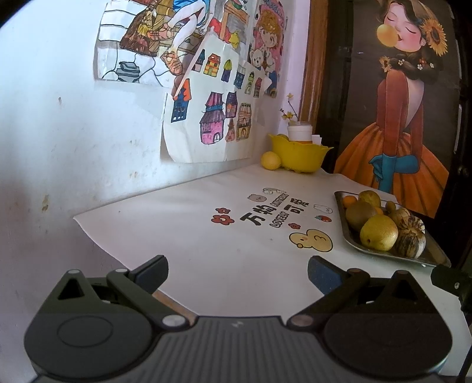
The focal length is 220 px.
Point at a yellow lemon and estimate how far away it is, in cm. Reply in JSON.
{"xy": [270, 161], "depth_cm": 63.8}
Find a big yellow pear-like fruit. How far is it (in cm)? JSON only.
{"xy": [379, 233], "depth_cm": 24.1}
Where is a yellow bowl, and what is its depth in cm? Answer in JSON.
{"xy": [298, 153], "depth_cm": 63.3}
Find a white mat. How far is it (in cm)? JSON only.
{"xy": [206, 236], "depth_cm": 25.5}
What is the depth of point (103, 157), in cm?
25.2
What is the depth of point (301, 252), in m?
0.250
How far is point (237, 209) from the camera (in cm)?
34.6
